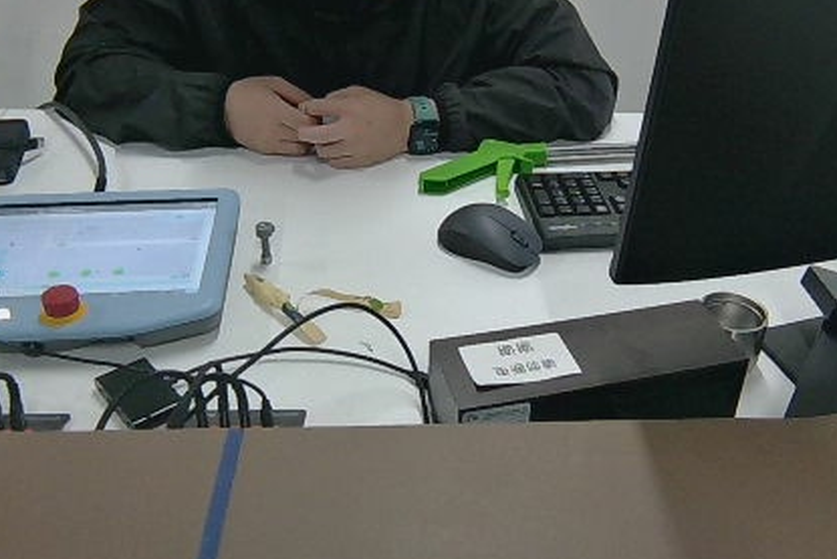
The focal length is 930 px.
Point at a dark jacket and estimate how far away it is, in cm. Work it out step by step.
Position in the image: (210, 5)
Endpoints: (82, 10), (576, 13)
Span in pixels = sqrt((576 - 82)**2 + (13 - 10)**2) = 494 px
Real span ~ 61.9 cm
Distance from the camera = focal length * real span / span in pixels = 930 * 61.9 / 494 = 116.5 cm
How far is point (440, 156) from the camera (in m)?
1.096
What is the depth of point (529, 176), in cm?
102.6
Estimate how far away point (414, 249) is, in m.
0.928
